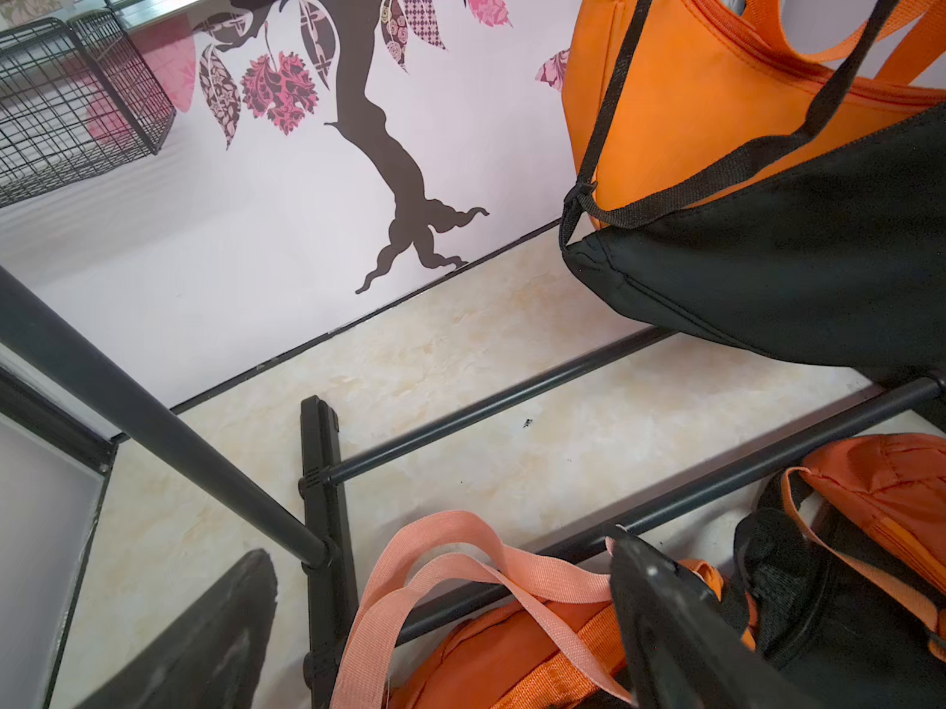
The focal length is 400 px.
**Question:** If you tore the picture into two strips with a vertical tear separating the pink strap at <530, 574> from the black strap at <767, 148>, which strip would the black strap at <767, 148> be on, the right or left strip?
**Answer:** Right

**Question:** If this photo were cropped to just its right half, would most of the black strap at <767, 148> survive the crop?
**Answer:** Yes

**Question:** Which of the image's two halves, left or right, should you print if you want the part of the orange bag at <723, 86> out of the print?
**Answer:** Left

